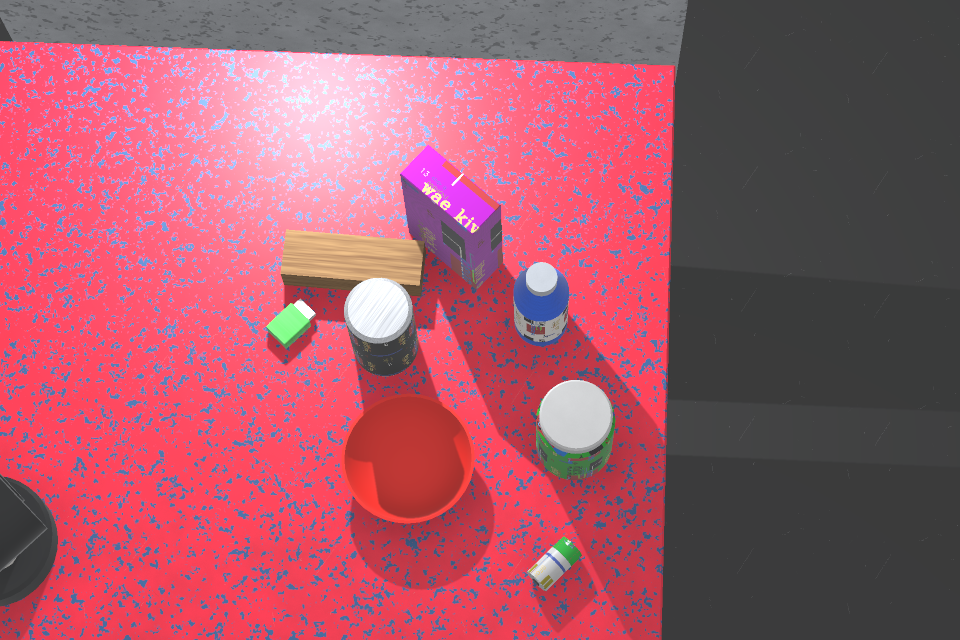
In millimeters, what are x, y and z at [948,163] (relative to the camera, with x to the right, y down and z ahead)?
(683, -228, 3185)

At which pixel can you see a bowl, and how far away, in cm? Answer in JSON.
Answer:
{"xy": [407, 458], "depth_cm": 216.5}

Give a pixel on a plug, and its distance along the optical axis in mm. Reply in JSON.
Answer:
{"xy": [291, 323], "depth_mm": 2196}

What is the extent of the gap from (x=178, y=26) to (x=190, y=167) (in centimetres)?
22.0

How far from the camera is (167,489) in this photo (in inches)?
85.22

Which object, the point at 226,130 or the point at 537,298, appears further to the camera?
the point at 226,130

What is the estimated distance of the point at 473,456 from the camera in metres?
2.132

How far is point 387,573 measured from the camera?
7.002 feet

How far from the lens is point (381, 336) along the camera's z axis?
6.823ft

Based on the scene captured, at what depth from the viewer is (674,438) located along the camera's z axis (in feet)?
10.072

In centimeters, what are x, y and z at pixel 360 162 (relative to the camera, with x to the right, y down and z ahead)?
(-12.4, -16.3, 226.5)

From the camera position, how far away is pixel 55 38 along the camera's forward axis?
2455 millimetres

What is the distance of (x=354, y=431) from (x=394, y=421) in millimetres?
45

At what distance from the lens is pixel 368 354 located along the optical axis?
2125 millimetres

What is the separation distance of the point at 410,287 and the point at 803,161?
3.778 feet

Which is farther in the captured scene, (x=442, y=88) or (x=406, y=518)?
(x=442, y=88)

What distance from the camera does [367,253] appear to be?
219.7 centimetres

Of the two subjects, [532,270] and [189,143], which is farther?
[189,143]

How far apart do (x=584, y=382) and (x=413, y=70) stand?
1.401 feet
